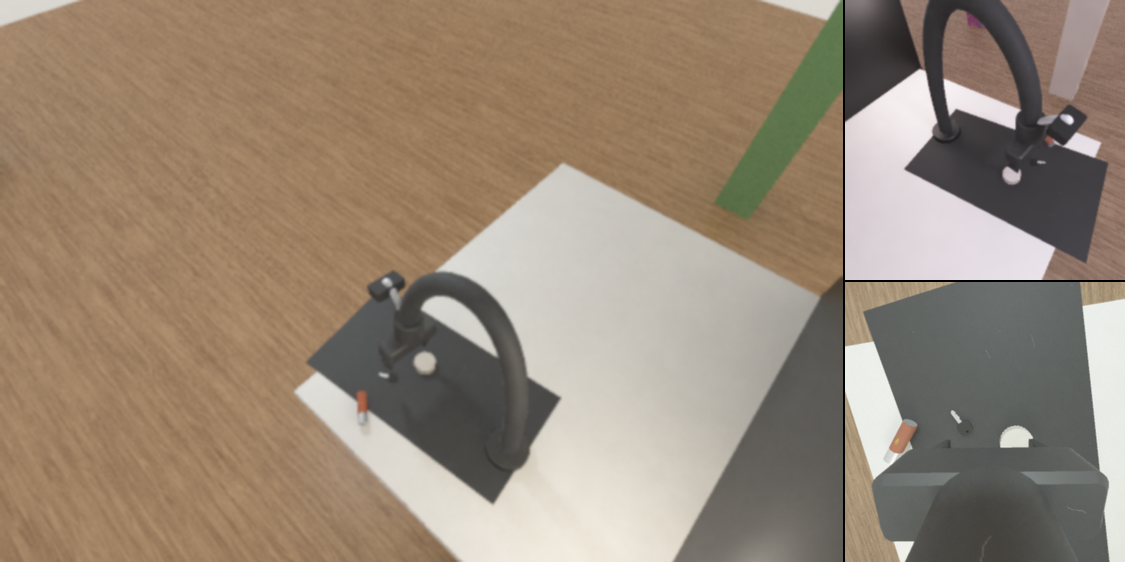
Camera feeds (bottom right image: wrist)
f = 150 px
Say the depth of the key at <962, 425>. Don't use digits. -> twenty-three centimetres
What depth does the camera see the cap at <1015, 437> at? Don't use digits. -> twenty-two centimetres
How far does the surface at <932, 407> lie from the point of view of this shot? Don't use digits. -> twenty-three centimetres
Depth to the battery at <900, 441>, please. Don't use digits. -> twenty-two centimetres
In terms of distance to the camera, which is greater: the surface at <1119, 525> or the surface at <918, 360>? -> the surface at <1119, 525>
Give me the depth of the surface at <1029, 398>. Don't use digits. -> twenty-two centimetres
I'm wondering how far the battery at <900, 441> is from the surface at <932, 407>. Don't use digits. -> seven centimetres
